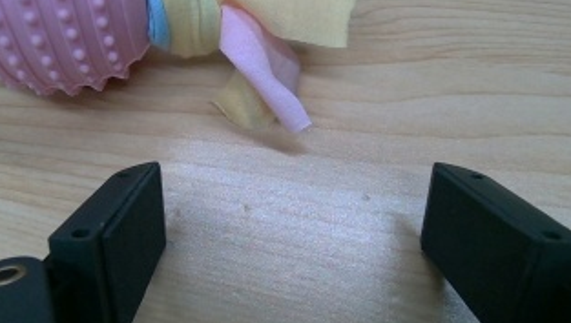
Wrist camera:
Q: Which is more close to camera, point <148, 19> or point <553, 110>?
A: Point <148, 19>.
Q: Going by depth from the camera, is the wooden table @ <287, 303> the nearer one relative to point <316, 134>?
A: Yes.
Q: Where along the depth axis is point <199, 123>, counting from the camera?
A: 4.8 inches.
Q: Along the viewing direction, how far away is point <238, 57>?
A: 4.3 inches.
Q: How far is point <285, 44> from me, looking through this camera?
A: 4.7 inches.
Q: Is point <294, 223> more distant from the camera than 2 inches?
A: Yes.
